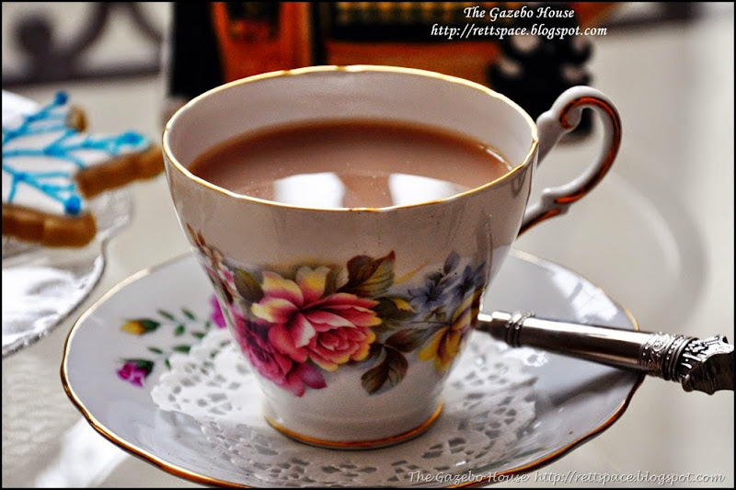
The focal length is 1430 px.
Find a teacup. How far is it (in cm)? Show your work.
Position in the image: (365, 265)
Edge pixels: (251, 364), (571, 88)
Size in pixels = √((571 − 251)² + (364 − 88)²) = 423 px
Real size ≈ 9.7 cm
Distance from the camera = focal length × real size ÷ size in pixels = 1430 × 9.7 ÷ 423 = 32.8 cm
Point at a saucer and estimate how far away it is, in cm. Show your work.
Position in the image: (255, 454)
Edge pixels: (66, 385), (632, 394)
Size in pixels = √((632 − 66)² + (394 − 385)²) = 566 px
Real size ≈ 13.6 cm
Distance from the camera = focal length × real size ÷ size in pixels = 1430 × 13.6 ÷ 566 = 34.4 cm
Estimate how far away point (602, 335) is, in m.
0.343
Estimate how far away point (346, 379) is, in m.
0.331
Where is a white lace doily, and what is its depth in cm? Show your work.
Position in the image: (297, 464)
Edge pixels: (154, 401), (521, 428)
Size in pixels = √((521 − 154)² + (428 − 401)²) = 368 px
Real size ≈ 8.8 cm
Distance from the camera = focal length × real size ÷ size in pixels = 1430 × 8.8 ÷ 368 = 34.2 cm
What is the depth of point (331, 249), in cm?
30.7
